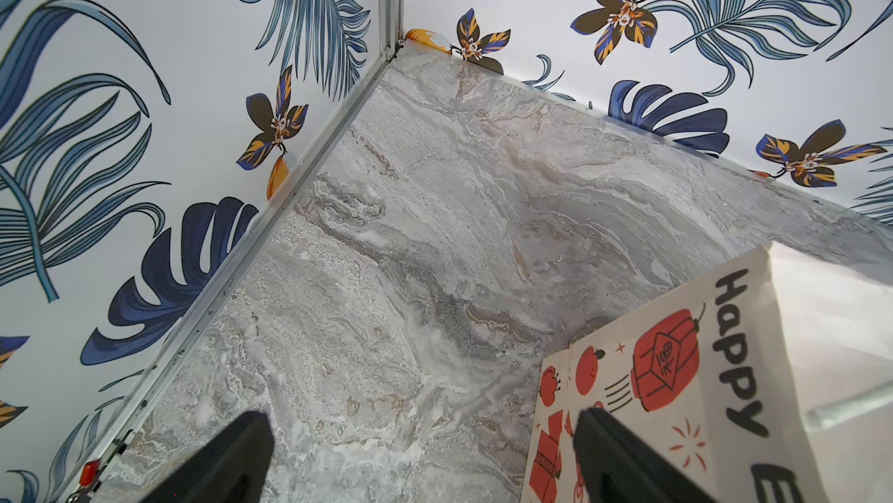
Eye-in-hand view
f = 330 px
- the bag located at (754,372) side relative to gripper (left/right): right
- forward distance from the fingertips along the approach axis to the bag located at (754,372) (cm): 4.0
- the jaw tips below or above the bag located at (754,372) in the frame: below
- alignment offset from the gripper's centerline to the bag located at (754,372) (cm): right 14.0, then down 2.3
